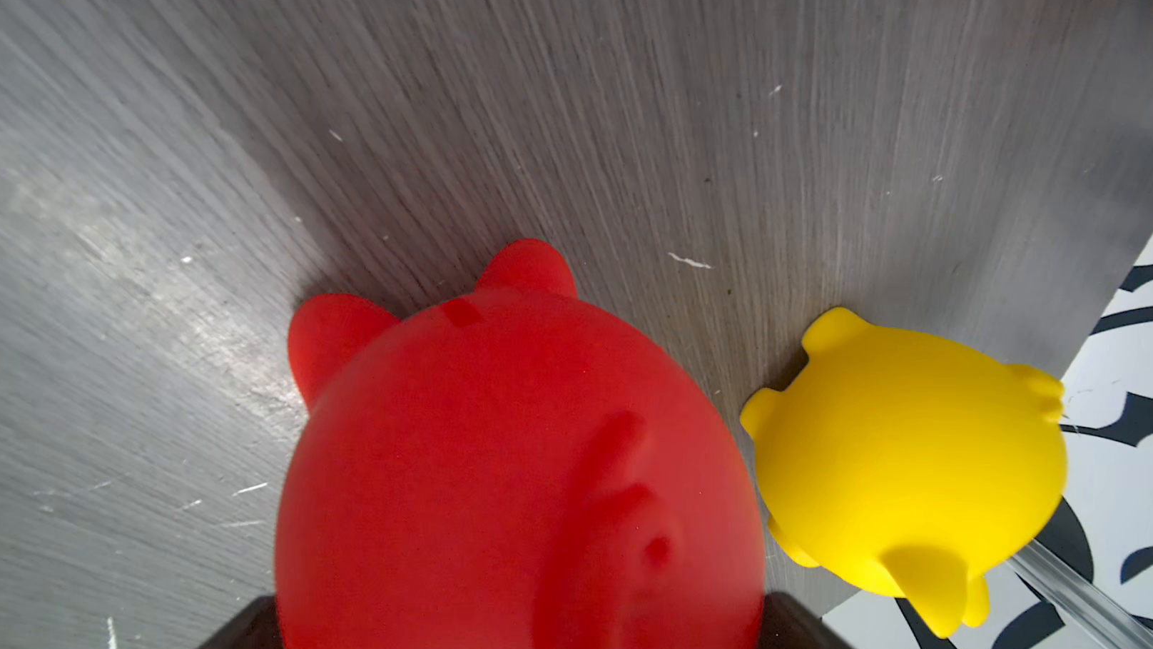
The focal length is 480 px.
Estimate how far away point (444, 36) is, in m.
0.108
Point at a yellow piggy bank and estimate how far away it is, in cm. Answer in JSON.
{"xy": [910, 446], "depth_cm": 18.4}
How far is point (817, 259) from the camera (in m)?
0.203
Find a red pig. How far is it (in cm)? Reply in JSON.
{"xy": [521, 559], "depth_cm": 6.9}
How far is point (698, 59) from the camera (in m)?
0.133
